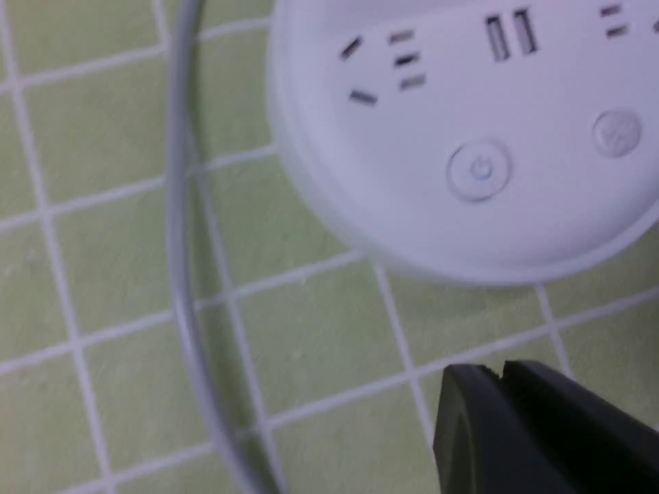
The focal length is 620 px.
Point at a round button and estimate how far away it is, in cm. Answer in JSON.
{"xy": [478, 172], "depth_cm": 17.0}
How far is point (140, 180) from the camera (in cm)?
19.2
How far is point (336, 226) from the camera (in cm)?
18.7
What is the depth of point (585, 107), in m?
0.18
